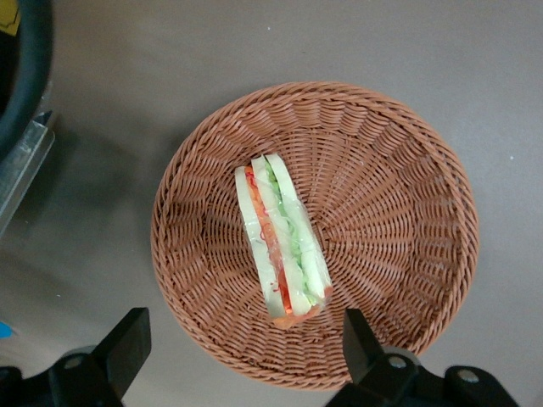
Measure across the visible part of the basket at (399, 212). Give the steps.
Real size ≈ 29.1 cm
Edges: (163, 296), (462, 169)
Size in the image = √((462 - 163)² + (296 - 169)²) = 325 px
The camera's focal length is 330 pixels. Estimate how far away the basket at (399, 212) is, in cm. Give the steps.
Distance from the camera = focal length × real size / size in the image = 330 × 29.1 / 325 = 29.5 cm
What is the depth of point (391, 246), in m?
0.329
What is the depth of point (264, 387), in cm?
39.3
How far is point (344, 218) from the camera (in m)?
0.324
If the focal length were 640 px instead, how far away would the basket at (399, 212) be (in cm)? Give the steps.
Distance from the camera = focal length × real size / size in the image = 640 × 29.1 / 325 = 57.3 cm
